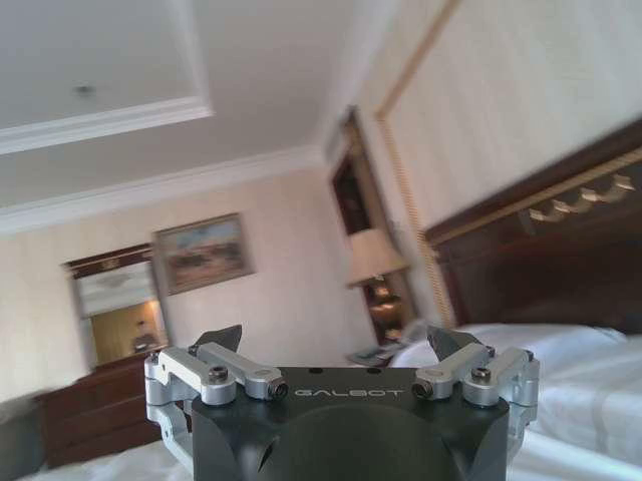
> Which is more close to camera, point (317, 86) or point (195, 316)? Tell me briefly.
Point (317, 86), it seems.
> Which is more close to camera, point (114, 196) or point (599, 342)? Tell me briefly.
Point (599, 342), it seems.
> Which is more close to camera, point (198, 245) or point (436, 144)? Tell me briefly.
Point (436, 144), it seems.
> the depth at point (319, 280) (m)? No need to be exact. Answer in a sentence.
That's 3.8 m.
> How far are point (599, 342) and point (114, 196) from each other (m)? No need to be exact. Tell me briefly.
3.7 m
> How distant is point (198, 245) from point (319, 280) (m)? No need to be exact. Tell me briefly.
roughly 1.2 m
